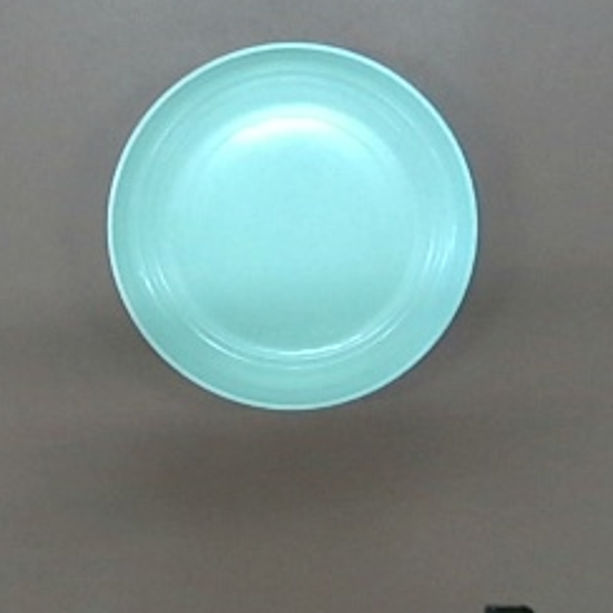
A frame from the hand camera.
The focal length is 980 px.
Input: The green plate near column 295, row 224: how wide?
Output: I'd put it at 7.8 inches.
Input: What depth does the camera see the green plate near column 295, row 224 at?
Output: Depth: 21.1 inches.
